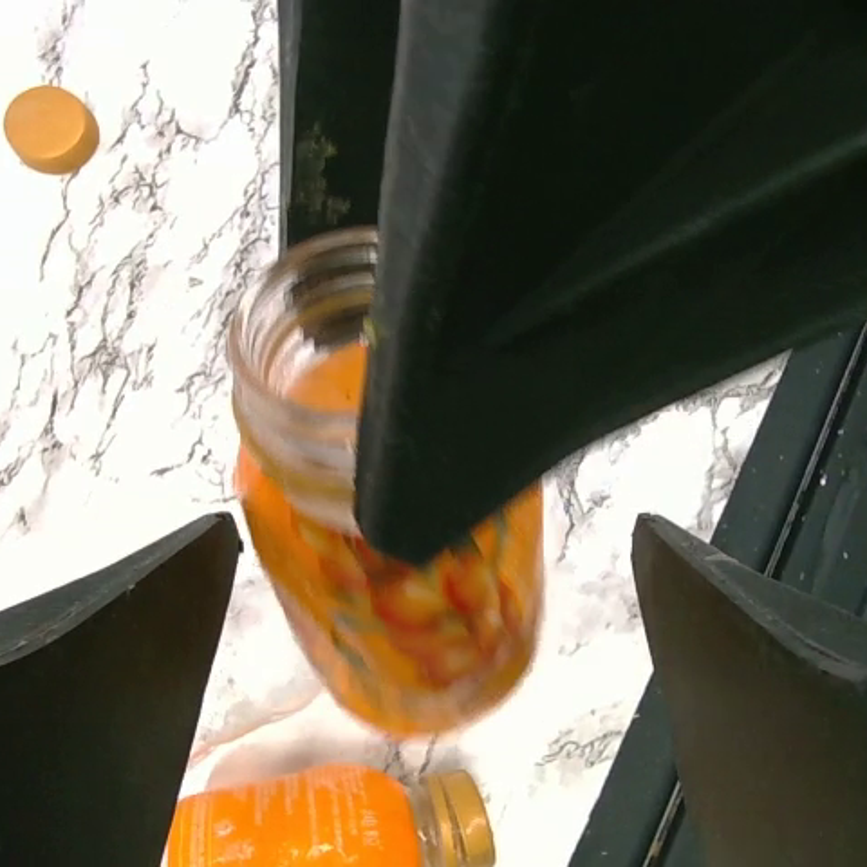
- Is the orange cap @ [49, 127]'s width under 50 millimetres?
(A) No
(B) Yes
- B
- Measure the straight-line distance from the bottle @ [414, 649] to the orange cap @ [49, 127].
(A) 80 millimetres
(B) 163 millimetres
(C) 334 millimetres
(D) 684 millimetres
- C
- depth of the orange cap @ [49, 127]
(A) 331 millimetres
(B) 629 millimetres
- A
